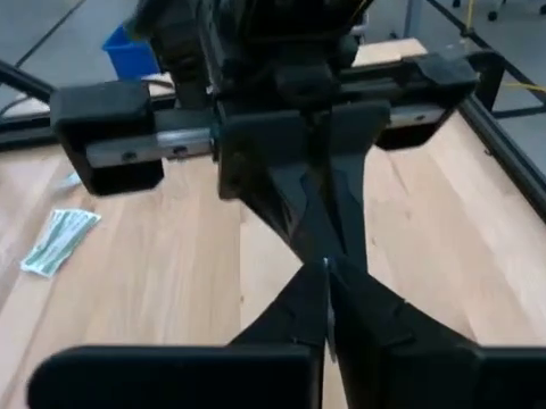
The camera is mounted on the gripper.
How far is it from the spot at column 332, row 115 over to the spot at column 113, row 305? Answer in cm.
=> 30.1
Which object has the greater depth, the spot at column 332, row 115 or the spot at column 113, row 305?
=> spot at column 113, row 305
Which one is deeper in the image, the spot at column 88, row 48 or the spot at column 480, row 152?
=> spot at column 88, row 48
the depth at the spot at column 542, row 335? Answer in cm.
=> 27.3
